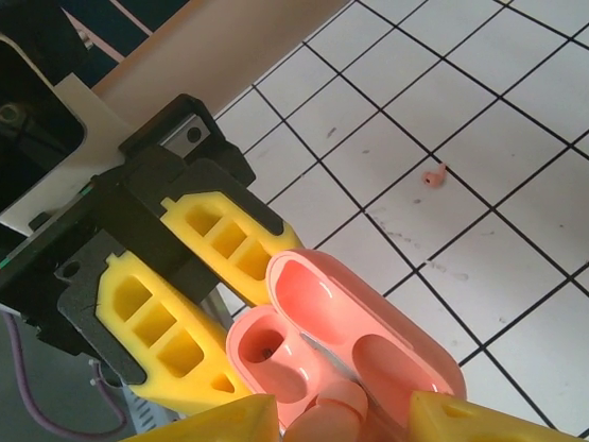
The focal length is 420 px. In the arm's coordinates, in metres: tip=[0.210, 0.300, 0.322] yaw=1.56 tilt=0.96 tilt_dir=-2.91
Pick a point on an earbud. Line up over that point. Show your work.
Earbud: at (321, 440)
Spot straight below the gripper: (348, 415)
Error right in the picture ≈ -0.006 m
Error up in the picture ≈ -0.005 m
Picture right, in the arm's axes = (cos(yaw), sin(yaw)) = (cos(1.56), sin(1.56)) = (0.011, 1.000)
Picture up, in the arm's axes = (-sin(yaw), cos(yaw)) = (-1.000, 0.011)
Move = error right · picture right + error up · picture up = -0.006 · (0.011, 1.000) + (-0.005) · (-1.000, 0.011) = (0.005, -0.006) m
Target = tip + move = (0.210, 0.300) + (0.005, -0.006) = (0.215, 0.294) m
Length of the move = √(0.005² + (-0.006)²) = 0.008 m
Lined up already (within 0.02 m)? 0.008 < 0.02, so yes
